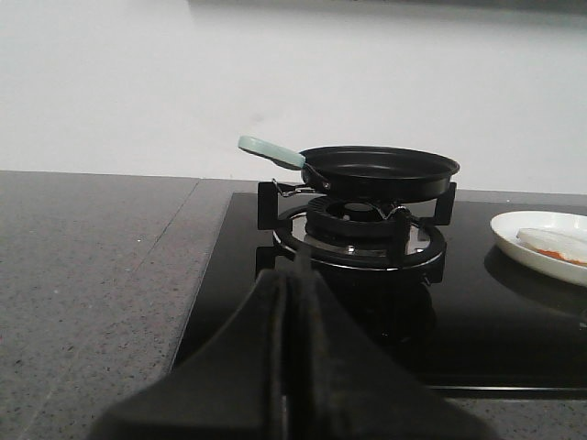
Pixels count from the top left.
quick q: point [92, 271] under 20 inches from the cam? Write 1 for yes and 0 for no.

1

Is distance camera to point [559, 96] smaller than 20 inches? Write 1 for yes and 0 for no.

0

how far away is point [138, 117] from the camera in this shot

27.4 inches

